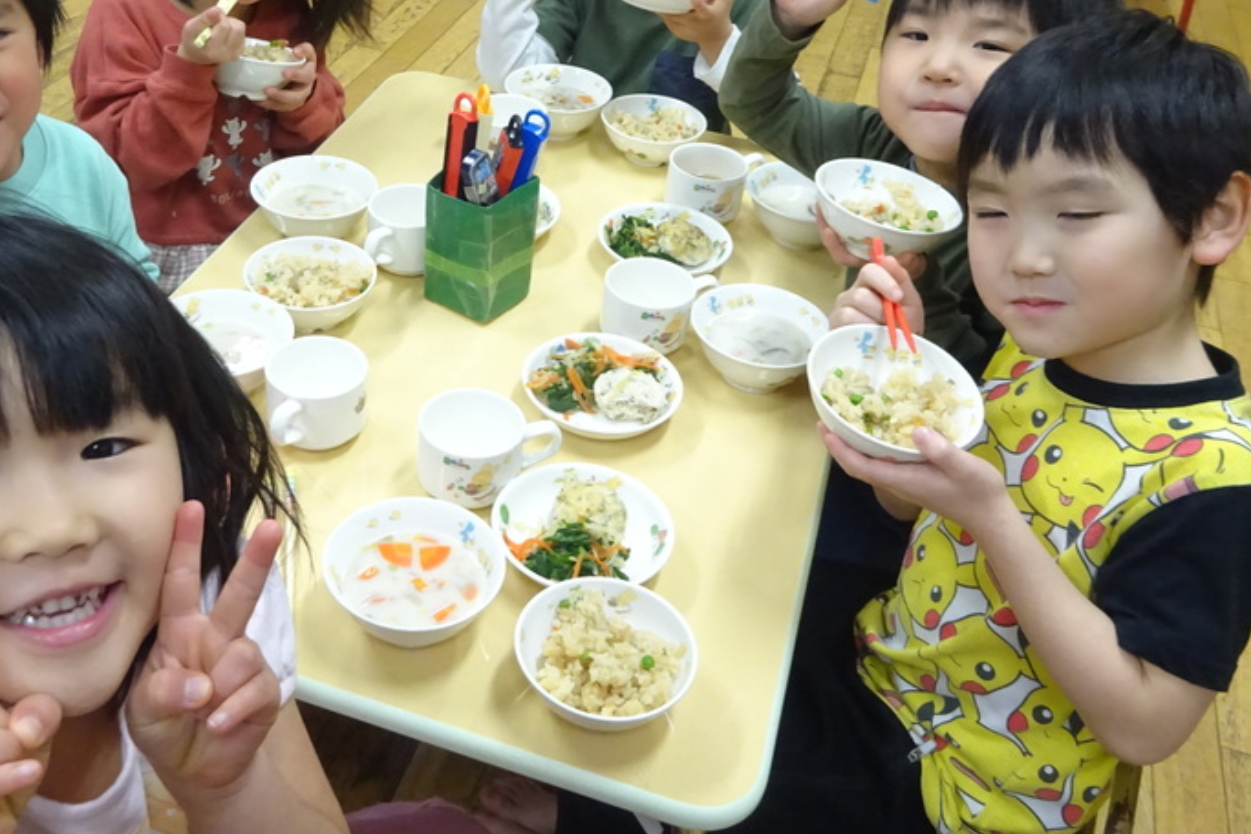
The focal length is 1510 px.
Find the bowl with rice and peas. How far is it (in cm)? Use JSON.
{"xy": [606, 652], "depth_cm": 85.7}
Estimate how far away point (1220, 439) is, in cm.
87.4
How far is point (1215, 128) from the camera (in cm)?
88.5
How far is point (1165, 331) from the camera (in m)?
0.932
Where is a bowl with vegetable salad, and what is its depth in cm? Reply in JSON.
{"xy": [582, 523], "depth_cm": 94.2}
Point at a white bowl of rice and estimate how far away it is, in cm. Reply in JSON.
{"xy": [889, 392], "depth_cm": 99.6}
